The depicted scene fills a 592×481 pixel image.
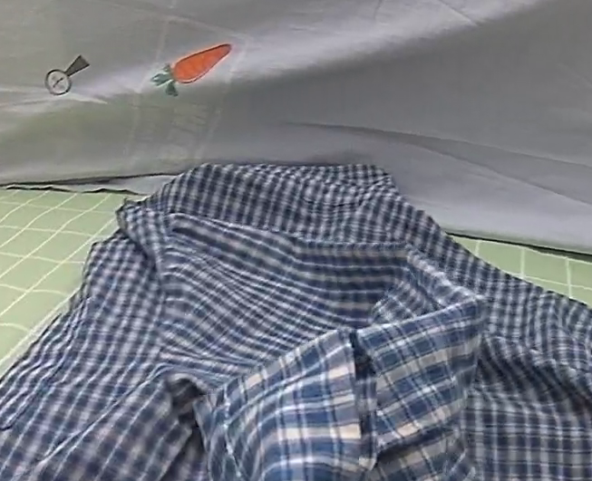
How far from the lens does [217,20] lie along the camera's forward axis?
0.56m

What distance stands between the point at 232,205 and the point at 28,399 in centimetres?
22.9

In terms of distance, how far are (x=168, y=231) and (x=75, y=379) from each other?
15.0 centimetres

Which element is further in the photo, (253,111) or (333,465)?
(253,111)

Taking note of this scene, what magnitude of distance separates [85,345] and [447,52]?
0.36 metres

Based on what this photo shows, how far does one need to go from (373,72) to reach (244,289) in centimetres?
23.6

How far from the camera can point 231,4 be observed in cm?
55.5

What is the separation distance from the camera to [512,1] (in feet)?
1.61

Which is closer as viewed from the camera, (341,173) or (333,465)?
(333,465)

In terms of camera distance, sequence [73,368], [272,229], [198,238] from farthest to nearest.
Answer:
[272,229]
[198,238]
[73,368]

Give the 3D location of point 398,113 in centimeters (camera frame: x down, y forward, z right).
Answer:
(-10.9, 56.2, 8.5)

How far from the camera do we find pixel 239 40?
1.856 ft

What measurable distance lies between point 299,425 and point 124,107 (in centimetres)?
52.4

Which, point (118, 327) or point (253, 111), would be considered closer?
point (118, 327)

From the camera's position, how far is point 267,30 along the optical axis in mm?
558

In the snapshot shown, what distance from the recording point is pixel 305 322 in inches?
15.73

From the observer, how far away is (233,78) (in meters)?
0.57

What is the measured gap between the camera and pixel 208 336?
0.37 m

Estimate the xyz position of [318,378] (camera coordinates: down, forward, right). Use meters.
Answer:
(0.029, 0.142, 0.005)

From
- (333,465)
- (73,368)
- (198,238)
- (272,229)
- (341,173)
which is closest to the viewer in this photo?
(333,465)

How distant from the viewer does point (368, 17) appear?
53.1cm

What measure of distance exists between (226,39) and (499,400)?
15.29 inches

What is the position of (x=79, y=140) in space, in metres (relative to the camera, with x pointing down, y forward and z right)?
(-0.103, 0.633, -0.209)
